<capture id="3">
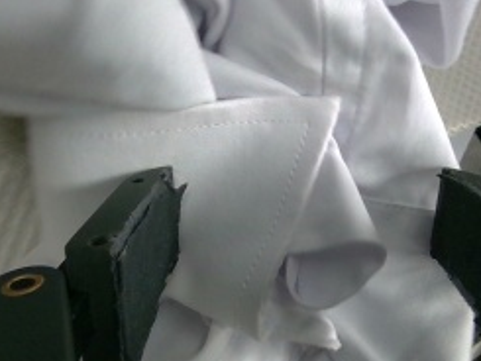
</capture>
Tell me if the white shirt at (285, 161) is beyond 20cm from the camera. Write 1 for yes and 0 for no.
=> 0
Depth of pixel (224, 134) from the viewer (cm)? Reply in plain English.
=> The range from the camera to pixel (224, 134) is 9.9cm.
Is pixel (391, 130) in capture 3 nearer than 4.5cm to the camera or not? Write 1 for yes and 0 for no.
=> 0
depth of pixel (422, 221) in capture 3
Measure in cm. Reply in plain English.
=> The range from the camera to pixel (422, 221) in capture 3 is 11.9cm.
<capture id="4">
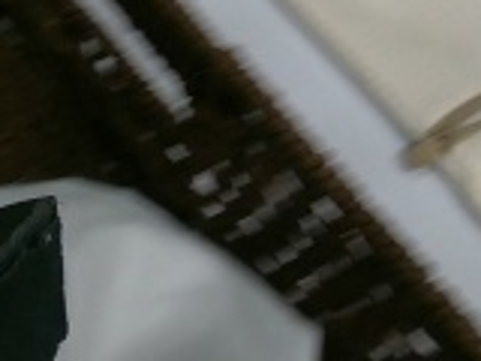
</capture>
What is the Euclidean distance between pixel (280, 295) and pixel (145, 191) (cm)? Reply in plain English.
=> Pixel (280, 295) and pixel (145, 191) sit about 7.6cm from each other.
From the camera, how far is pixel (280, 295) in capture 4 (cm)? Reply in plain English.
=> The z-distance from the camera to pixel (280, 295) in capture 4 is 22.4cm.
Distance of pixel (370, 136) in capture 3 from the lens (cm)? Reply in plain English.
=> In camera coordinates, pixel (370, 136) in capture 3 has a depth of 11.3cm.
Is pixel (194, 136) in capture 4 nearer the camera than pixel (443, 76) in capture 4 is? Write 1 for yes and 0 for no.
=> 1
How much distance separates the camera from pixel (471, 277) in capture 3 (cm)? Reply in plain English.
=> The camera is separated from pixel (471, 277) in capture 3 by 8.5cm.
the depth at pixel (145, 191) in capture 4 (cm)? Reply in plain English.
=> Pixel (145, 191) in capture 4 appears at a camera distance of 26.6cm.
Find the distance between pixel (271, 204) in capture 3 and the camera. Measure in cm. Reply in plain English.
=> Pixel (271, 204) in capture 3 appears at a camera distance of 9.8cm.
